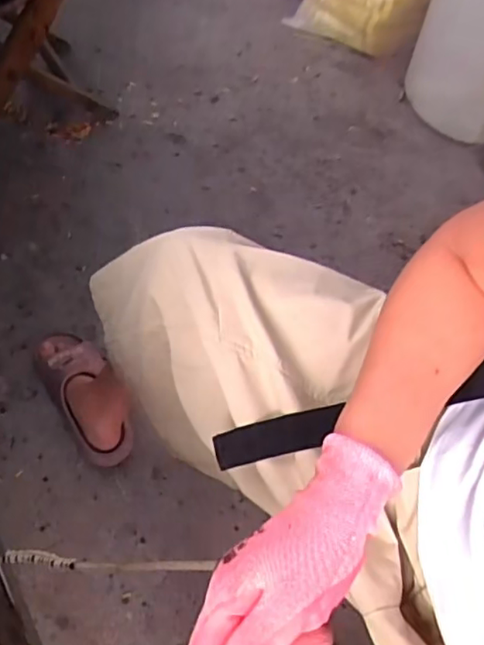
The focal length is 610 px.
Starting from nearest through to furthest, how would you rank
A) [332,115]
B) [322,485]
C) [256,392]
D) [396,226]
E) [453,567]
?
1. [322,485]
2. [453,567]
3. [256,392]
4. [396,226]
5. [332,115]

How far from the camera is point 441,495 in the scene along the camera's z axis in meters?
0.438

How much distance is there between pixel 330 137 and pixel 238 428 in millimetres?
939

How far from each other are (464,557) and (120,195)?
90.6cm

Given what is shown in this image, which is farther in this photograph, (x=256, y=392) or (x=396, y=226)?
(x=396, y=226)

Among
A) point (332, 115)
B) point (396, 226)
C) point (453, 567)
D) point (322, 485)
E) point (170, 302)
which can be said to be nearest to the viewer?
point (322, 485)

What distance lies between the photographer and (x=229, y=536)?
90.8cm

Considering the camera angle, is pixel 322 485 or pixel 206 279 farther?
pixel 206 279

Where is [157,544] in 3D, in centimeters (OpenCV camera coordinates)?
(-12.6, 33.1, 89.0)

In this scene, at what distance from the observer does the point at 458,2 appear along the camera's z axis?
1.077 meters

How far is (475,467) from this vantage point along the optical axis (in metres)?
0.419

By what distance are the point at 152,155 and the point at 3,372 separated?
0.512 metres

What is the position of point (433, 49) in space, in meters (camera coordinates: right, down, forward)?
(0.361, -0.517, 1.189)

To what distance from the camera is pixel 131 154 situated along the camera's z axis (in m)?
1.202

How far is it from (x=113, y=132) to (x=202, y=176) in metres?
0.223

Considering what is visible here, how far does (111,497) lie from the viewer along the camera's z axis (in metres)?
0.916

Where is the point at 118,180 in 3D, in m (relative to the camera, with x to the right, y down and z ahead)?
(-0.238, -0.271, 1.163)

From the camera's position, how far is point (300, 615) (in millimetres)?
285

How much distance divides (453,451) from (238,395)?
185 millimetres

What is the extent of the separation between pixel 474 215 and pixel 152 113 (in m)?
0.991

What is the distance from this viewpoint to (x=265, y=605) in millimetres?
288

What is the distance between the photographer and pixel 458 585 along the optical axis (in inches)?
16.00

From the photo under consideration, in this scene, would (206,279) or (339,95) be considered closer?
(206,279)
